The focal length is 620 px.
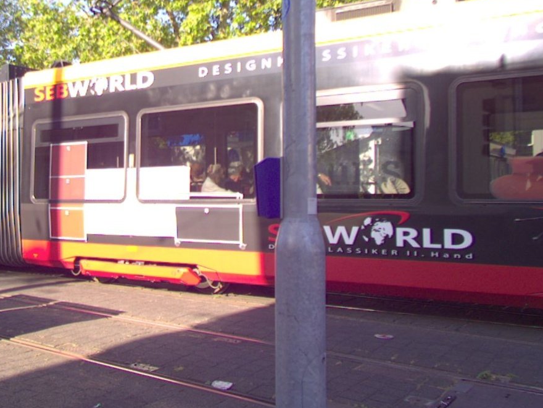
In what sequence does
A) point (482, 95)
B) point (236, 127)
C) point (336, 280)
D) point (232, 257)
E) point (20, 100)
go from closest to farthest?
point (482, 95)
point (336, 280)
point (232, 257)
point (20, 100)
point (236, 127)

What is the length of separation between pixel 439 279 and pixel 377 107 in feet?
10.3

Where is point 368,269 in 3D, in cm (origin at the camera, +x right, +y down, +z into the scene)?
(101, 69, 714)

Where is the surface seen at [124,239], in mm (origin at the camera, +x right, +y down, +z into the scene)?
(-2037, 490, 8391)

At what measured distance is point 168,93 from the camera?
26.6 ft

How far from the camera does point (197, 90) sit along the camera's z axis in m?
8.05

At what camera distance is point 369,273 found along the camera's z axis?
7137 mm

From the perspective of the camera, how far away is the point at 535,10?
6.62m

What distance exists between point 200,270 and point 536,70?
4.19 m

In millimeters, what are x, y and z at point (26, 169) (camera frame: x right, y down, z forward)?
(-3840, -517, 9209)

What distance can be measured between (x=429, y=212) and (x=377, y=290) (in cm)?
99

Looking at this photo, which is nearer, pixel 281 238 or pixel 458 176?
pixel 458 176

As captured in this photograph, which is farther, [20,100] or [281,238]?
[20,100]

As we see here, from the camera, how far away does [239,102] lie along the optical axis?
7651 mm

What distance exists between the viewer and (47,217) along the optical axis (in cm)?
889

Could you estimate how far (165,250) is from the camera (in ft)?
26.5

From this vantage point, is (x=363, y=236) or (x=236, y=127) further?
(x=236, y=127)

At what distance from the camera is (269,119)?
10.1 metres

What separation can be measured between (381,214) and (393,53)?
168cm

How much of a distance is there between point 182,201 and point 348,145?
289 cm

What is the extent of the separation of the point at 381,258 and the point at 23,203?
553cm

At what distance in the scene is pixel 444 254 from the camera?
6895 millimetres

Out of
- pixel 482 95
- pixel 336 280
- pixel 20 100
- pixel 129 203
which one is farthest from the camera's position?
pixel 20 100
